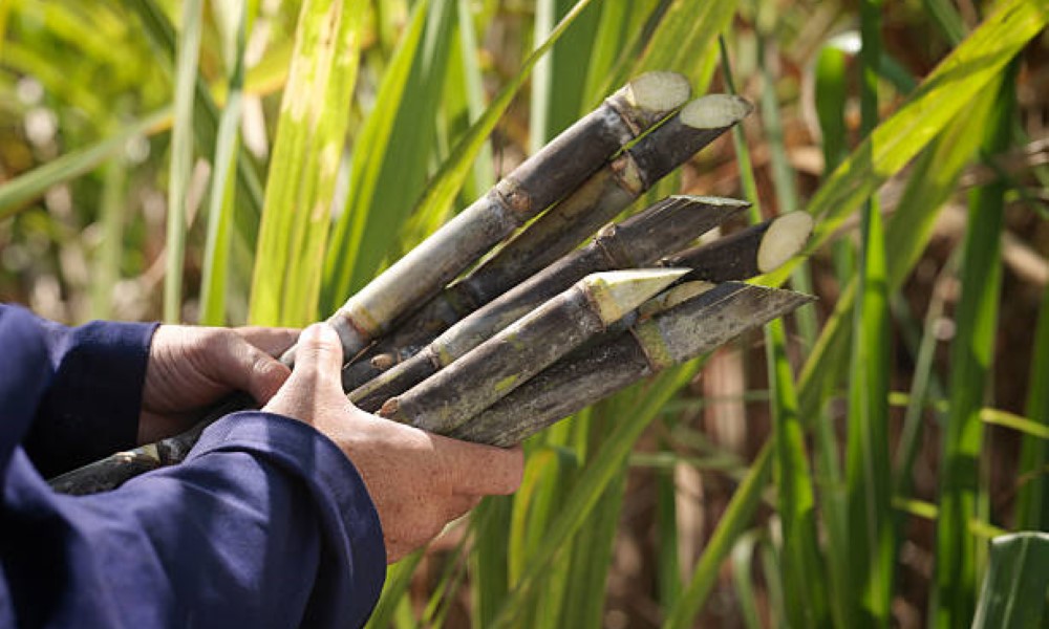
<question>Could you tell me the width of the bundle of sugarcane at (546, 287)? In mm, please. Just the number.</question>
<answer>153</answer>
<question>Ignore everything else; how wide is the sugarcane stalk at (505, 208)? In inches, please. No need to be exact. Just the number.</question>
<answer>1</answer>
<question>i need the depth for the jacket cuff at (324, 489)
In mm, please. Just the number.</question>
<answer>1040</answer>
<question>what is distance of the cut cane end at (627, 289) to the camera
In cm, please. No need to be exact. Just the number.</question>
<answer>108</answer>
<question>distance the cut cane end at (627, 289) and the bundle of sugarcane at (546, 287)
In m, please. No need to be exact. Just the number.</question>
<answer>0.10</answer>
